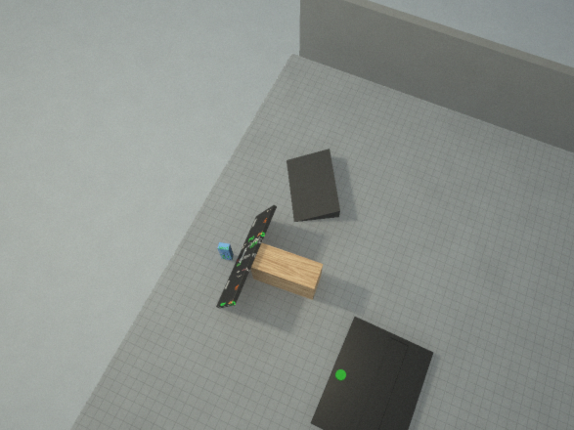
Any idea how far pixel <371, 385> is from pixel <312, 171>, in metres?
0.37 meters
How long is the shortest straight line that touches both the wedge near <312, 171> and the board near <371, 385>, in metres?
0.18 meters
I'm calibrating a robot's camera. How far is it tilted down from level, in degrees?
66°
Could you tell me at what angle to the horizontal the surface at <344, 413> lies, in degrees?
0°
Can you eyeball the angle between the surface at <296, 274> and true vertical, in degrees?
90°
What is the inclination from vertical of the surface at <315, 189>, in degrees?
71°
